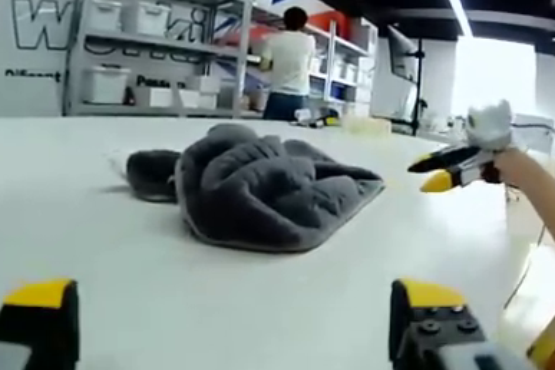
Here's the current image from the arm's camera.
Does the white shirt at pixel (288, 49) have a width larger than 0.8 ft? yes
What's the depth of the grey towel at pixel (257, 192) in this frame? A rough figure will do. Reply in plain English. That's 1 ft.
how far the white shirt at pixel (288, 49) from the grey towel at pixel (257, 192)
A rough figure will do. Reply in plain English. It's about 8 ft.
